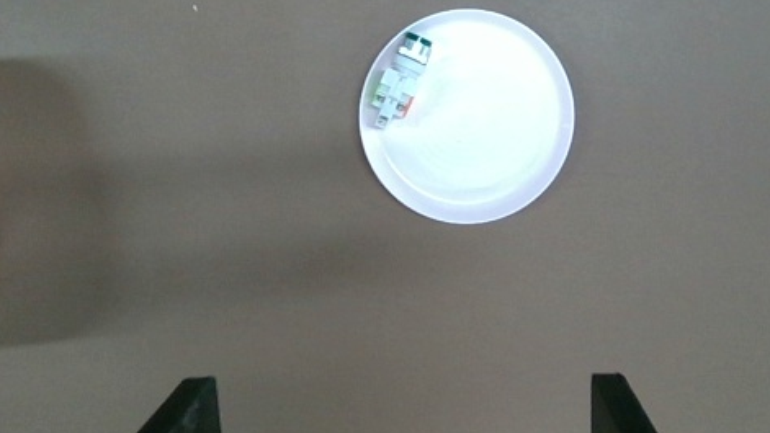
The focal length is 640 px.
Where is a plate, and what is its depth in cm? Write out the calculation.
Location: (478, 147)
Opposite edges: (358, 116), (573, 116)
Size in pixels = 573 - 358 = 215 px
Real size ≈ 18.5 cm
Distance = focal length · real size / size in pixels = 640 · 18.5 / 215 = 55.1 cm
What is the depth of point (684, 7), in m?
0.551
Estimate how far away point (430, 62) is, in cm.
55.0
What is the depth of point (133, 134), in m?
0.556
